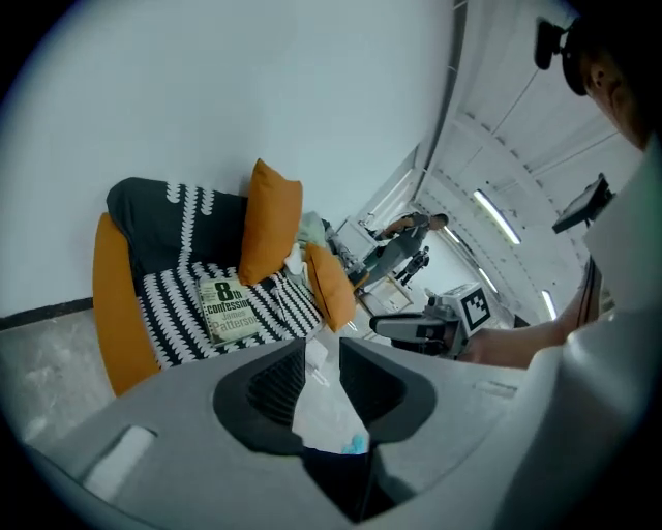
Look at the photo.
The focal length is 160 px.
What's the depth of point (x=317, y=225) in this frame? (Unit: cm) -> 100.6
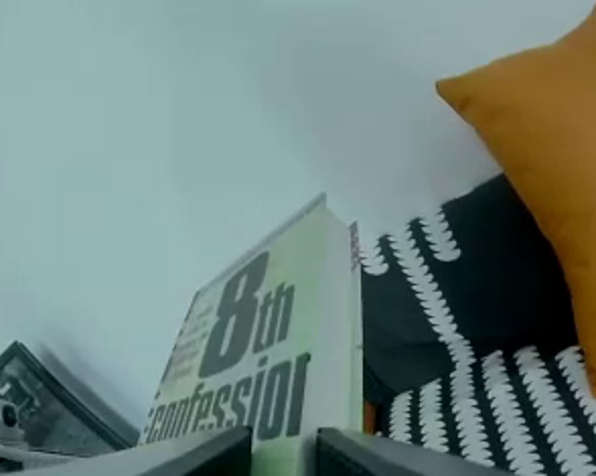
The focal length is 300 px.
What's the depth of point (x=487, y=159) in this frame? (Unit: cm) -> 54.9
